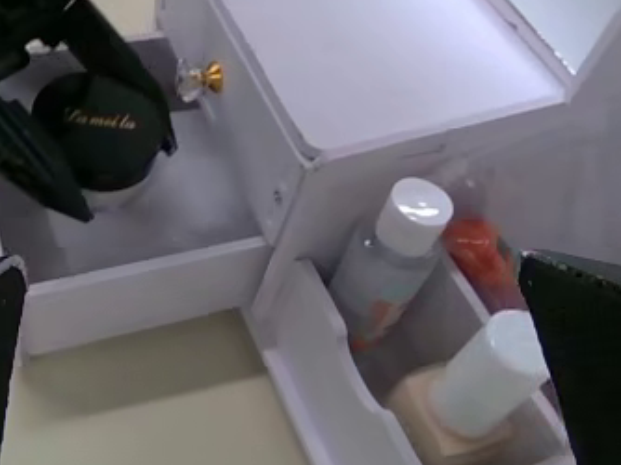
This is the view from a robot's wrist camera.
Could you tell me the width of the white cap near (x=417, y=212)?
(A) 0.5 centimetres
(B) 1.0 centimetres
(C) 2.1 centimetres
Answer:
C
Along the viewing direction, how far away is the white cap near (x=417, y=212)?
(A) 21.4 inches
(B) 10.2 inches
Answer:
B
